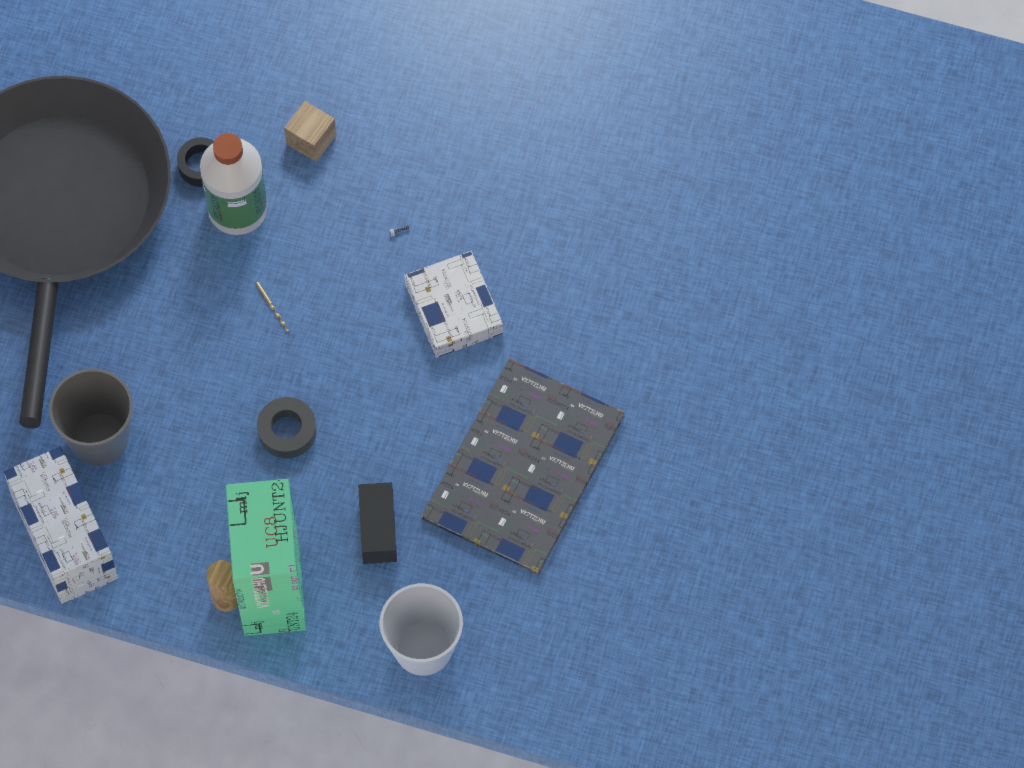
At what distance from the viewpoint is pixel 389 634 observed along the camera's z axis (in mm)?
3995

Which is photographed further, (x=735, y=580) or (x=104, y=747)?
(x=104, y=747)

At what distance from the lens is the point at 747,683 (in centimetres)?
401.9

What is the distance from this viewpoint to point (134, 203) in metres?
4.228

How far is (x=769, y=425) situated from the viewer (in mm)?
4128

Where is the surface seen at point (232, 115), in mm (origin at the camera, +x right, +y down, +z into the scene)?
(-297, -285, 4273)

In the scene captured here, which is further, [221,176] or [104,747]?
[104,747]

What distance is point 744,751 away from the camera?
13.094 ft

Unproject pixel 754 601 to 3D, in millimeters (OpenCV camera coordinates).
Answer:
(244, 219, 4053)

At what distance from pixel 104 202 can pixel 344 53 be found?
30.6 centimetres

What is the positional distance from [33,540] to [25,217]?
1.236ft

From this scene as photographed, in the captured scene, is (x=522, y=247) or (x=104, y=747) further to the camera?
(x=104, y=747)

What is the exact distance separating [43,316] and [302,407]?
0.925 feet

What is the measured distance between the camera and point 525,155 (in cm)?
425.1

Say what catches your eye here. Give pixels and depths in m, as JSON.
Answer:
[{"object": "cup", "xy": [93, 415], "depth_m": 4.134}]

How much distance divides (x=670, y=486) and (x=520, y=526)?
0.161 meters

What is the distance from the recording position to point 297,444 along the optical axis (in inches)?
161.55

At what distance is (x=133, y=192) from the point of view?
13.890 ft
